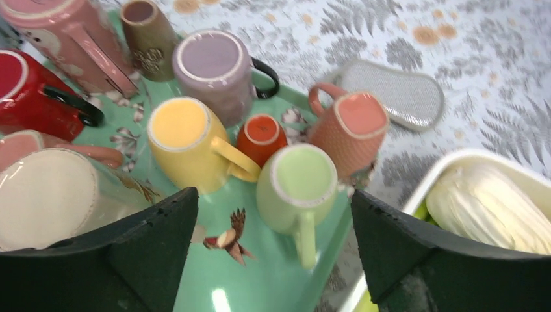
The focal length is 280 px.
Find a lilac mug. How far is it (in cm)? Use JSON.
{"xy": [215, 65], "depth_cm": 29.5}
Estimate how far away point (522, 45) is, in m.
0.449
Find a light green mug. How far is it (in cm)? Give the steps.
Pixel: (302, 185)
Endpoints: (256, 189), (328, 213)
Size in pixels = sqrt((328 - 256)^2 + (213 - 189)^2) = 76 px
Real size: about 6.9 cm
Distance = focal length * real size / size in pixels = 280 * 6.9 / 76 = 25.4 cm
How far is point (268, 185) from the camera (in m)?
0.240
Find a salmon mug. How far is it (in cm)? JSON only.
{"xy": [354, 130], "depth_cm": 25.5}
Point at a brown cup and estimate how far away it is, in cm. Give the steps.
Pixel: (146, 33)
Endpoints: (128, 47), (175, 32)
Size in pixels = sqrt((175 - 128)^2 + (47 - 32)^2) = 49 px
Real size: about 5.8 cm
Distance = focal length * real size / size in pixels = 280 * 5.8 / 49 = 33.1 cm
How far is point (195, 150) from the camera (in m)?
0.245
